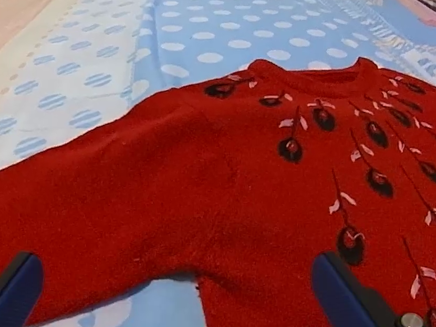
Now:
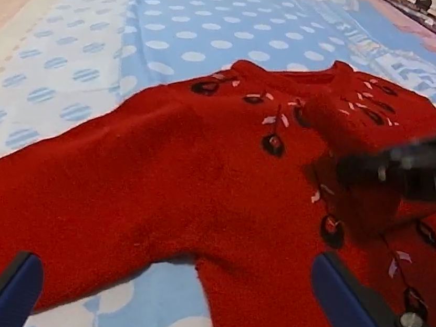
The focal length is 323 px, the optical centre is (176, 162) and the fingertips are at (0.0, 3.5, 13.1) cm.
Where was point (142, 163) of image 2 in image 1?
[149, 171]
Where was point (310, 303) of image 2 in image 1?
[321, 322]
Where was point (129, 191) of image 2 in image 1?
[133, 202]
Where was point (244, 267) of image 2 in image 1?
[249, 284]
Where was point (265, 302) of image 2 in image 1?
[270, 323]
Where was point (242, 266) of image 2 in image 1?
[248, 283]
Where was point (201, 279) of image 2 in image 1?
[202, 299]
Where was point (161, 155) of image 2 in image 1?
[168, 163]
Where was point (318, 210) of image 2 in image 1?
[336, 222]
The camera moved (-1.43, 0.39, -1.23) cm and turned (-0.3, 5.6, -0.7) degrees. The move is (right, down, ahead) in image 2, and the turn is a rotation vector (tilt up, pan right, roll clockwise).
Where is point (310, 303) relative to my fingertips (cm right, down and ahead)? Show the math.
Match in image 1: (321, 322)
Lens distortion: too large to triangulate
Depth: about 13.3 cm
Right of the camera: about 6.4 cm
Down from the camera: about 6.7 cm
Offset = (right, down, depth) - fingertips = (6.4, 6.7, 13.3) - (0.0, 3.5, 13.1) = (6.4, 3.2, 0.2) cm
Between the fingers? no
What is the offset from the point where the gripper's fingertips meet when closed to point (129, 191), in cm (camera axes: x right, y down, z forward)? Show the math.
Match in image 1: (133, 202)
Lens distortion: small
Without the rotation = (133, 202) rotated by (0.3, -5.6, 0.7) degrees = (100, 200)
Disparity in x = 100 - 129 = -29 px
Pixels from centre = 100 - 176 = -76 px
Depth = (focal length * move right - pixels from centre * move ahead) / disparity = (323 * (-1.43) - (-76) * (-1.23)) / (-29) = (-461.89 - 93.48) / (-29) = -555.37 / (-29) = 19.2 cm
Right of the camera = (x - centre x) * depth / focal length = (129 - 176) * 19.2 / 323 = -2.8 cm
Down from the camera = (y - centre y) * depth / focal length = (191 - 162) * 19.2 / 323 = 1.7 cm
Offset = (right, down, depth) - fingertips = (-2.8, 1.7, 19.2) - (0.0, 3.5, 13.1) = (-2.8, -1.8, 6.1) cm
Between the fingers? no
